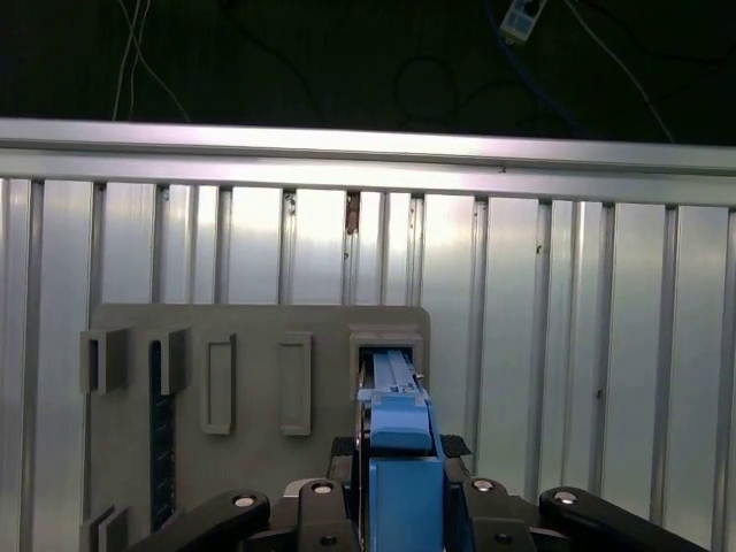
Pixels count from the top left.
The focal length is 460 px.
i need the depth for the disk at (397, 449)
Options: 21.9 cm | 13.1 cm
13.1 cm
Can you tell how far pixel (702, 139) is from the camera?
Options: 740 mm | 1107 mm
1107 mm
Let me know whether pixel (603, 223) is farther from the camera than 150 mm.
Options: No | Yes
Yes
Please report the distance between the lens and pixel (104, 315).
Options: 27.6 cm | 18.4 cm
27.6 cm
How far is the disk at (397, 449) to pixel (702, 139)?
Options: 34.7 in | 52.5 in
52.5 in
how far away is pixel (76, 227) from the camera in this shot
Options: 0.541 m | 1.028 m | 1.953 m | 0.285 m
0.285 m
